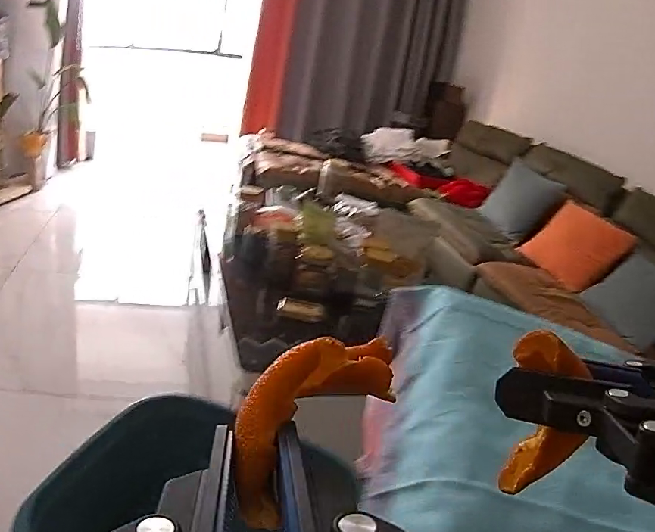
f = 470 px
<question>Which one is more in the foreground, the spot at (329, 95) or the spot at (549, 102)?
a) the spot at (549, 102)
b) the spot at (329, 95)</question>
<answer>a</answer>
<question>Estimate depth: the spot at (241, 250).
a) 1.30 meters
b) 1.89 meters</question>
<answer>a</answer>
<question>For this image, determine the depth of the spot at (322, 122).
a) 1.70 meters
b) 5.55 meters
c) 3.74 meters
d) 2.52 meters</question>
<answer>c</answer>
